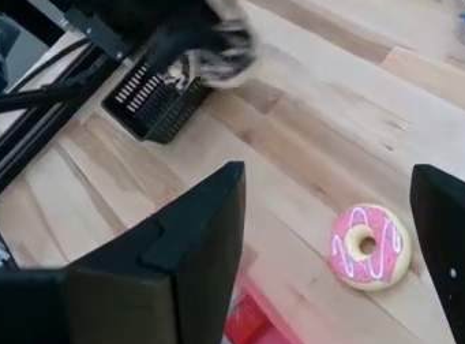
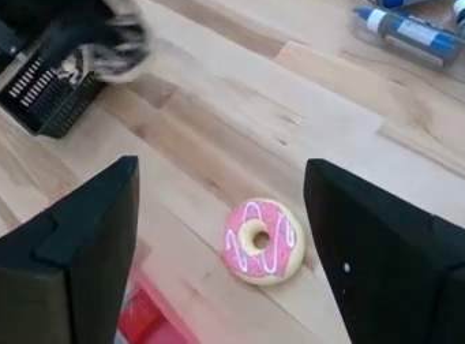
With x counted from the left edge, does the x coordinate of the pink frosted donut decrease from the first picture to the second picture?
yes

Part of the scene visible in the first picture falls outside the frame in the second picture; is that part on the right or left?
left

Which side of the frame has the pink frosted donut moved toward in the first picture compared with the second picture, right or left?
right

